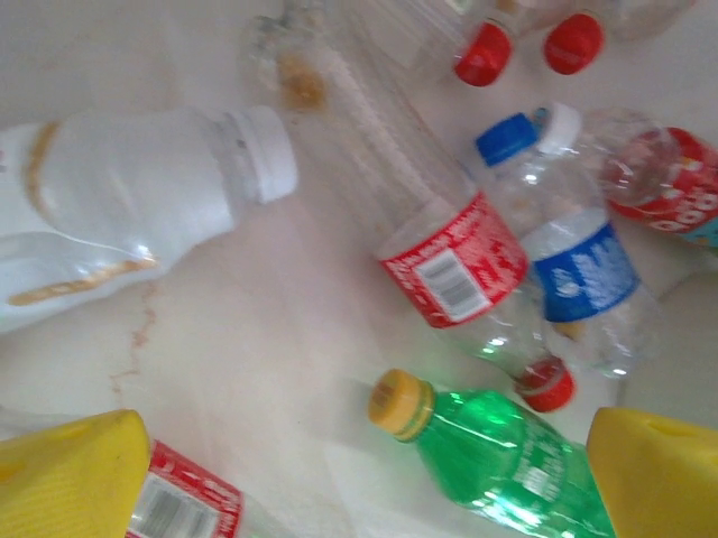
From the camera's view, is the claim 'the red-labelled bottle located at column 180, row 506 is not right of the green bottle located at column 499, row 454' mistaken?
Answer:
no
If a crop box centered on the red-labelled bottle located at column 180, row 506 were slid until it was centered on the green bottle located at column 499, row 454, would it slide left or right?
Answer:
right
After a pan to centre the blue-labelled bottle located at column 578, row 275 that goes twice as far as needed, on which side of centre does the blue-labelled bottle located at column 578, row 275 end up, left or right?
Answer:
left
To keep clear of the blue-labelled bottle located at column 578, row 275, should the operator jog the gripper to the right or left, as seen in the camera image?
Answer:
left
